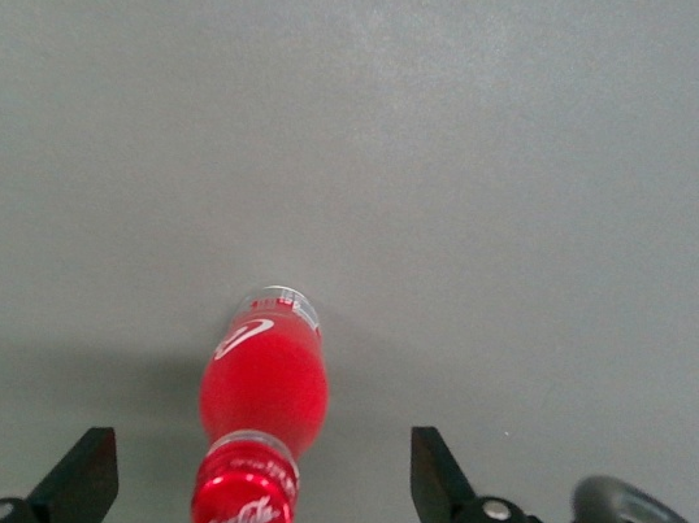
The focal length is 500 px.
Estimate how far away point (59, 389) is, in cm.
31.2
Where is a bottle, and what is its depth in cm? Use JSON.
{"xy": [264, 391], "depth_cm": 16.1}
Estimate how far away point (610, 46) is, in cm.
28.6
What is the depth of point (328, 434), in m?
0.318
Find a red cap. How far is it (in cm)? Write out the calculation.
Location: (247, 479)
Edge pixels: (196, 487), (294, 506)
Apparent size = √((294 − 196)² + (506 − 487)²) = 100 px
Actual size ≈ 2.4 cm
Distance from the camera = focal length × actual size / apparent size = 500 × 2.4 / 100 = 12.0 cm
